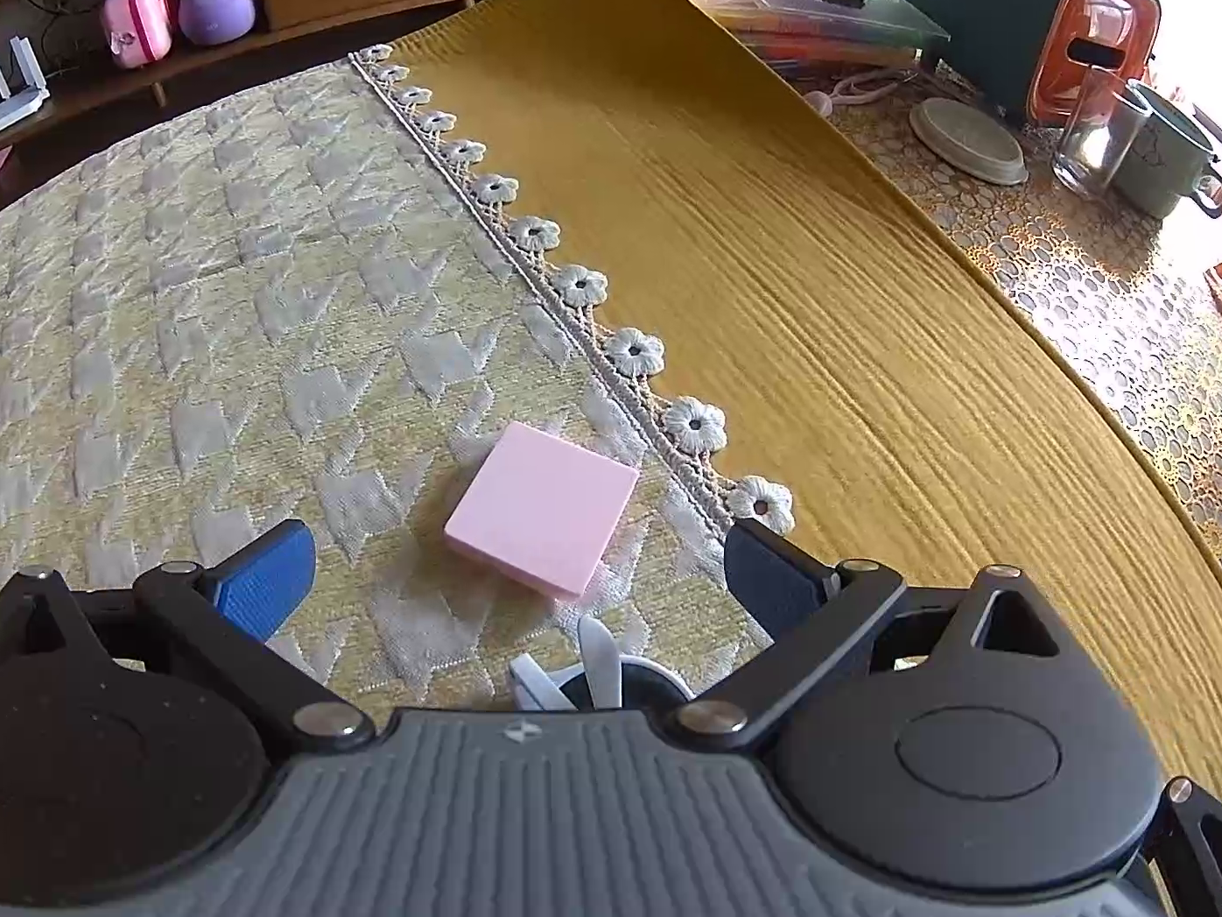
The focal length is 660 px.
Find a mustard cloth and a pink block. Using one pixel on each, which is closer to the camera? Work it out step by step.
Mustard cloth: at (875, 376), depth ≈ 21.5 cm
Pink block: at (539, 511), depth ≈ 17.7 cm
Comparison: 17.7 < 21.5
Answer: pink block
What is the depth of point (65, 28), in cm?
118.2
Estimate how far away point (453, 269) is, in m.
0.252
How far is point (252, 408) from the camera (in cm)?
21.3
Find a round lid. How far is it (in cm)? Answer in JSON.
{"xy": [967, 138], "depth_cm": 31.5}
